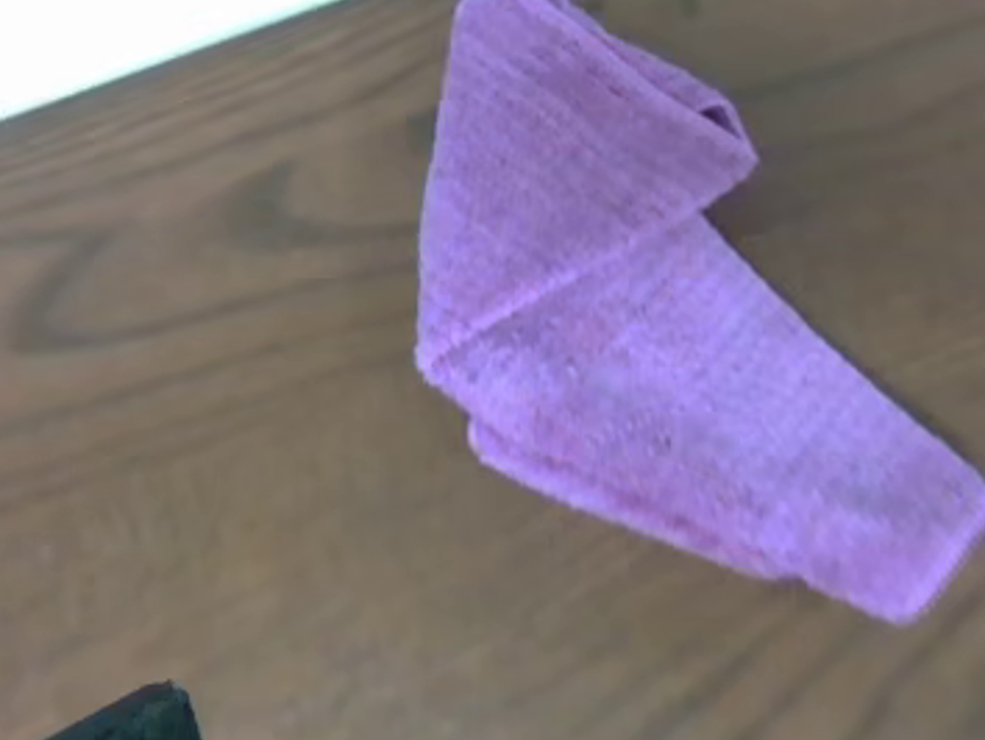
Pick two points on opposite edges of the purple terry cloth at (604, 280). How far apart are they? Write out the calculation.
Actual size: about 22.3 cm
Edge pixels: (451, 53), (807, 582)
Size in pixels = sqrt((807 - 451)^2 + (582 - 53)^2) = 638 px
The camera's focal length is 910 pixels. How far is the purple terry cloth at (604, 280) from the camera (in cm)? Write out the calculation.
Depth = focal length * actual size / size in pixels = 910 * 22.3 / 638 = 31.8 cm
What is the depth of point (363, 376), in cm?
32.9
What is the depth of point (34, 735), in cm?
30.5
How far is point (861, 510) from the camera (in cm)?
29.5
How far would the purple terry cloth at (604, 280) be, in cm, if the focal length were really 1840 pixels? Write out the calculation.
Depth = focal length * actual size / size in pixels = 1840 * 22.3 / 638 = 64.3 cm
